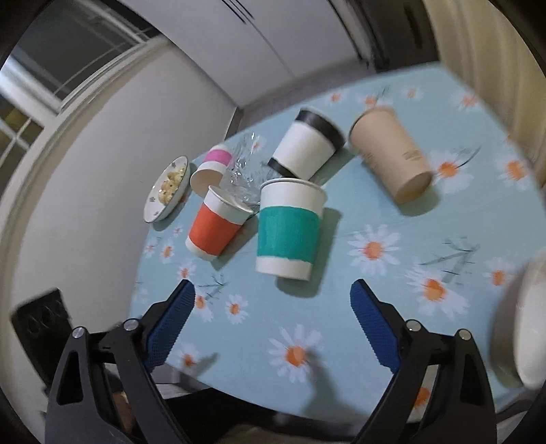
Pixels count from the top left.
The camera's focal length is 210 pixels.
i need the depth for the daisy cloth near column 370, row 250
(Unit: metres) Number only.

0.192

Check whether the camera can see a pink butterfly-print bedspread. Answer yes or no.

No.

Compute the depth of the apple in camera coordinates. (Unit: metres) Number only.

Apple not visible.

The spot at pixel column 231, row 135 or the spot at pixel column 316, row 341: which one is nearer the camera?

spot at pixel column 316, row 341

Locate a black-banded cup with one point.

column 307, row 147

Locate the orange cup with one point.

column 218, row 225

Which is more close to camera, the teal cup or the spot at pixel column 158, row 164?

teal cup

